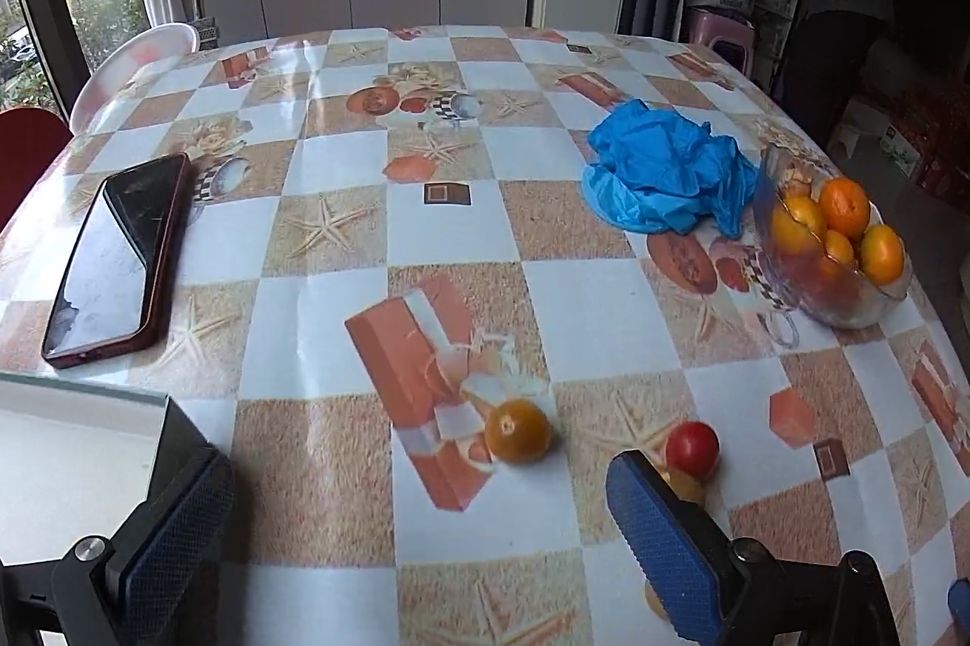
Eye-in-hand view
Ignore everything else; how wide is the small orange tomato @ (x=516, y=430)? (in cm)
2.3 cm
What's the depth of the small orange tomato @ (x=516, y=430) in this frame?
(A) 3.2 cm (B) 14.5 cm (C) 6.8 cm
(B)
In terms of depth, which comes first from the camera: the phone or the red tomato @ (x=692, y=448)?
(A) the red tomato (B) the phone
(A)
Along the viewing direction, how far away is the crumpled blue plastic bag?
(A) 113.0 cm (B) 37.9 cm (C) 65.4 cm (D) 21.9 cm
(D)
